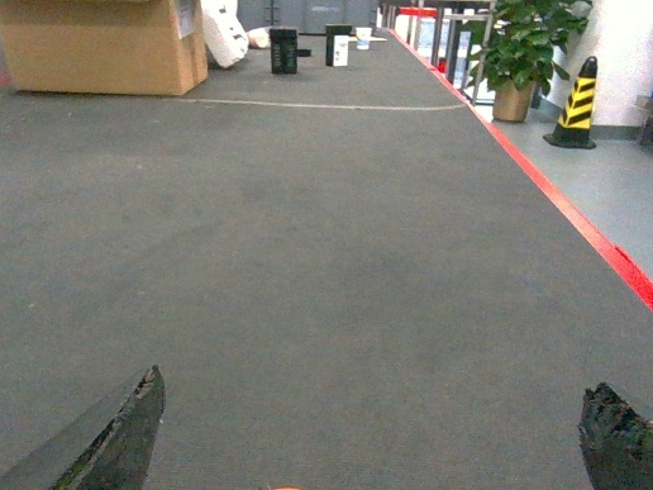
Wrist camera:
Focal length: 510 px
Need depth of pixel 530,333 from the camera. That's 0.482 metres.
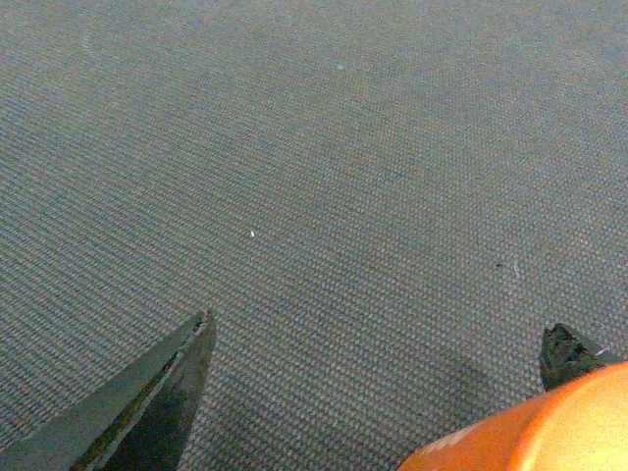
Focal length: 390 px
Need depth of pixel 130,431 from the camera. That's 0.063 metres.
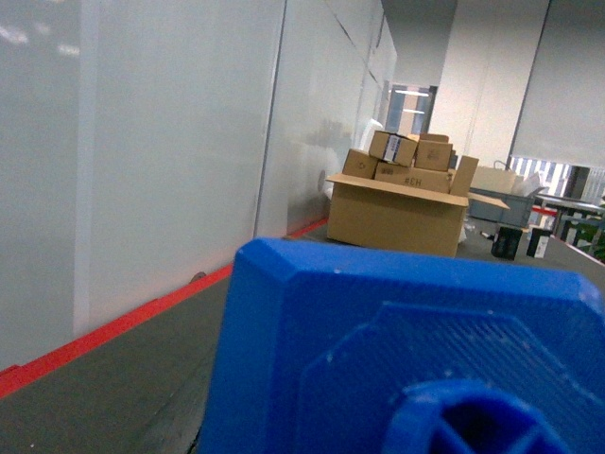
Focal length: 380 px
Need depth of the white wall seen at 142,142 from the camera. That's 0.683 metres.
